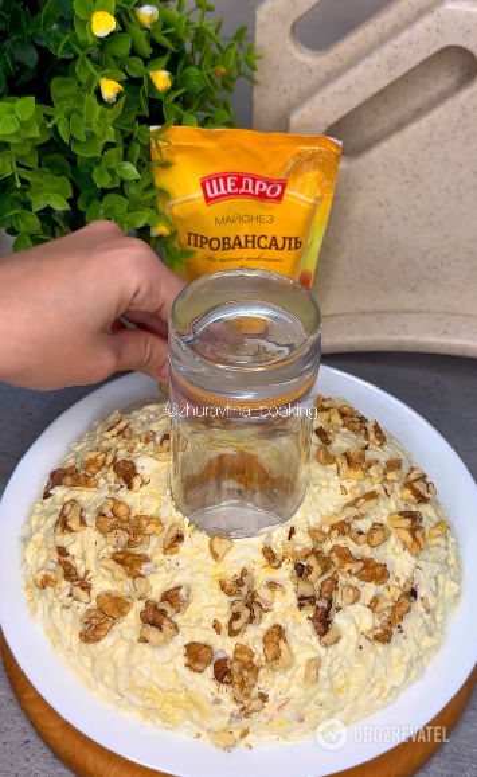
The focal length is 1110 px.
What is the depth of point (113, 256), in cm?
56.3
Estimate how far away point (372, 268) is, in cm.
71.3
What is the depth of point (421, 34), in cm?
60.7
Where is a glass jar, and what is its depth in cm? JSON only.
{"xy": [242, 399], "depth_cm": 49.3}
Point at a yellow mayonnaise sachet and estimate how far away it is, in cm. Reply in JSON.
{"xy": [247, 198], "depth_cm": 67.7}
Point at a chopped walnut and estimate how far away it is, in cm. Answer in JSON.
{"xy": [325, 605], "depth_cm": 53.4}
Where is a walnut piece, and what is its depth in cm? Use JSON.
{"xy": [277, 648], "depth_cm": 52.0}
